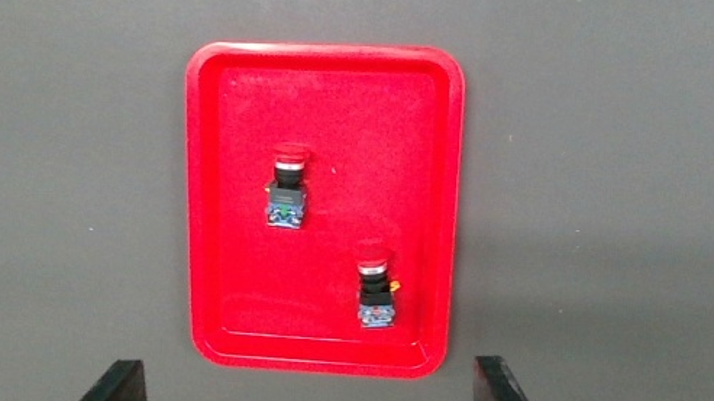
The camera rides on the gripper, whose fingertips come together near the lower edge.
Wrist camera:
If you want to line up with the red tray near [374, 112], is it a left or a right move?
right

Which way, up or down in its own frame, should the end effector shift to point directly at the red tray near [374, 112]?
up

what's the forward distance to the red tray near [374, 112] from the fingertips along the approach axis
40.0 cm

